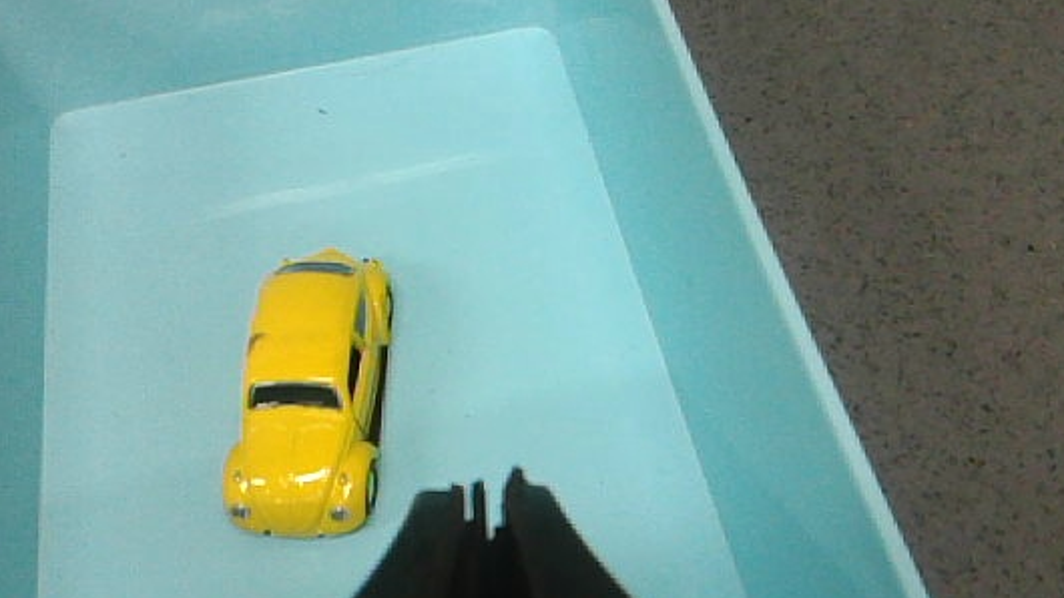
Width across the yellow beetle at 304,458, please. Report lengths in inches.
1.8 in.

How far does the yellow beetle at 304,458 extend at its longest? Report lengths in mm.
94 mm.

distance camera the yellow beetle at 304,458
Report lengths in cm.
30.7 cm.

